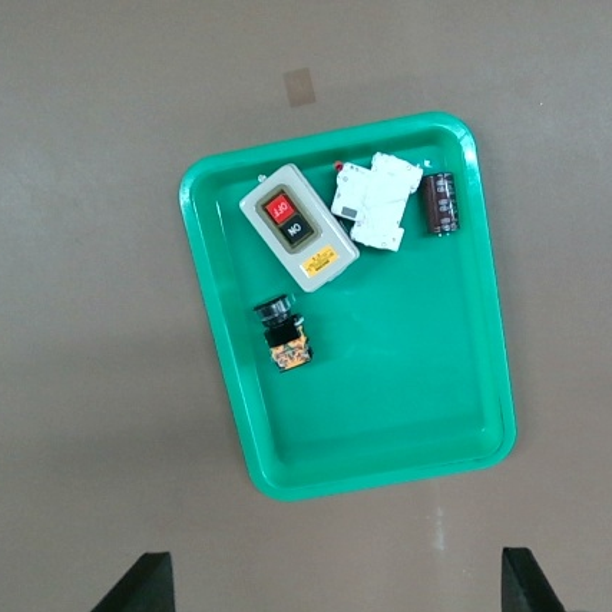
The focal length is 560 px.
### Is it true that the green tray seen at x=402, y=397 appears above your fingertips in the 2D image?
Yes.

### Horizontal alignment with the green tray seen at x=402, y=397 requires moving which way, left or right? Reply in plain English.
That's right.

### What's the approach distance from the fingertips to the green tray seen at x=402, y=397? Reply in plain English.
The green tray seen at x=402, y=397: 39.0 centimetres.

